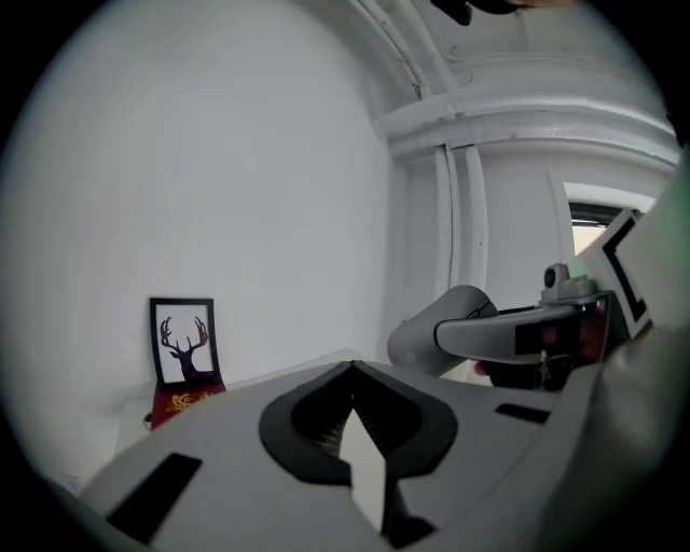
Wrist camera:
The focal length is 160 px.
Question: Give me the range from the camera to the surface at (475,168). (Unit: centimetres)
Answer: 67.5 centimetres

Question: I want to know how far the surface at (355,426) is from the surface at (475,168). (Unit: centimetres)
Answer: 124.7 centimetres

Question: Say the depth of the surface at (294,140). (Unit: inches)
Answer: 17.2 inches

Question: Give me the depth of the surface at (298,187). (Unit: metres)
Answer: 0.474 metres

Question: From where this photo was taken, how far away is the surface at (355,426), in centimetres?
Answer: 27.8 centimetres

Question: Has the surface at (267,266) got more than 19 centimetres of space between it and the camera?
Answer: Yes

